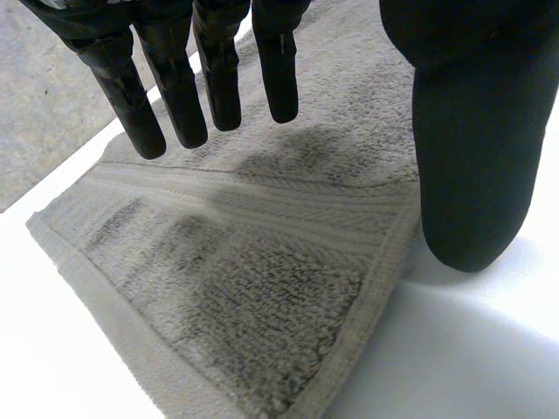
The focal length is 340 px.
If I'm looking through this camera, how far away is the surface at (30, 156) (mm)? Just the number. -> 587
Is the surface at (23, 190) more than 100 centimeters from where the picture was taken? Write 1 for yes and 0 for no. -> 0
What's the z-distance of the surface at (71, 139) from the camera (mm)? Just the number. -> 606
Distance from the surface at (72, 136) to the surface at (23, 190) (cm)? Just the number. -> 12.7
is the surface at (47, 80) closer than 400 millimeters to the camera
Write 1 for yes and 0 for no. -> 0
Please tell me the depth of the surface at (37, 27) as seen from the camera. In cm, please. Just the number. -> 55.3
